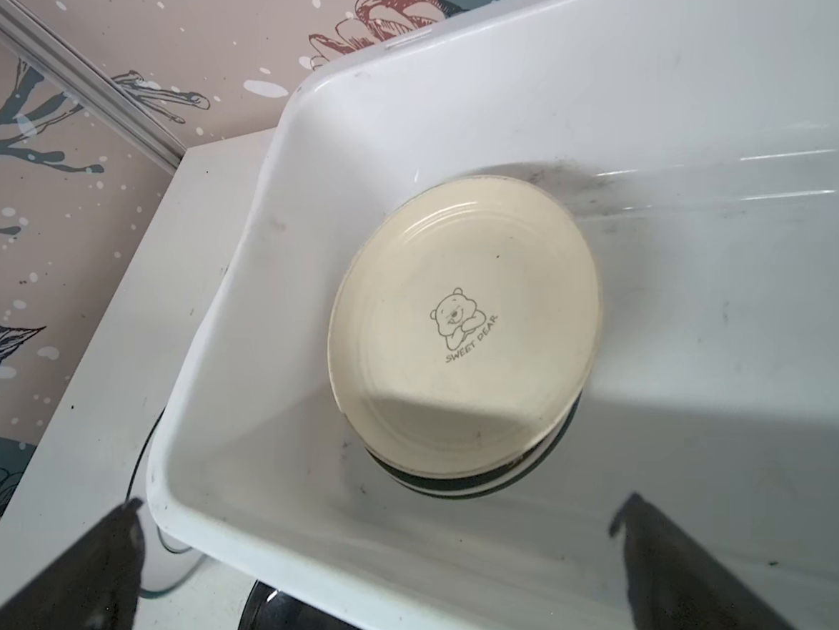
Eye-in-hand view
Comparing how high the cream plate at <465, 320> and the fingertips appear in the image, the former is higher.
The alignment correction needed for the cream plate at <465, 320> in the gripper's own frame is 6 cm to the right and 10 cm down.
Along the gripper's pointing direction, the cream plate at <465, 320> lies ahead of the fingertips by 22 cm.
